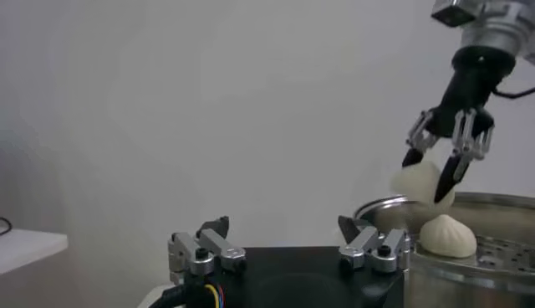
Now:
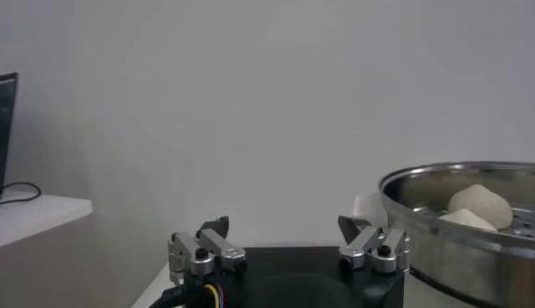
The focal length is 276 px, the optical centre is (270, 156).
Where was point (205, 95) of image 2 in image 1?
[188, 127]
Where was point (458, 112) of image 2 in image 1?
hidden
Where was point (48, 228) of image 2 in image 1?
[18, 266]
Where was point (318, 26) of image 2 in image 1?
[296, 65]
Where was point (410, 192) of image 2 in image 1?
[383, 222]
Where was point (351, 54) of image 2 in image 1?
[327, 91]
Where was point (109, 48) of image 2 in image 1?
[93, 80]
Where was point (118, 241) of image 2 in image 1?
[92, 276]
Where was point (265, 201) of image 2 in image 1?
[246, 231]
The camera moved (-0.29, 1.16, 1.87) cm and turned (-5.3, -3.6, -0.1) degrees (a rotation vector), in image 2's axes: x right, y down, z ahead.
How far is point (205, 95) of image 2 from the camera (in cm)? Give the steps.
Same point in image 1: (188, 127)
Lens distortion: small
Corrected for the turn = (188, 127) rotated by (5.3, 3.6, 0.1) degrees = (206, 101)
Disparity in y = 101 - 95 = 6 px, too small to triangulate
Depth ~ 64.9 cm
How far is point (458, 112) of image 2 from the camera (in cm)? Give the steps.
Same point in image 1: hidden, so can't triangulate
Depth ~ 60.0 cm
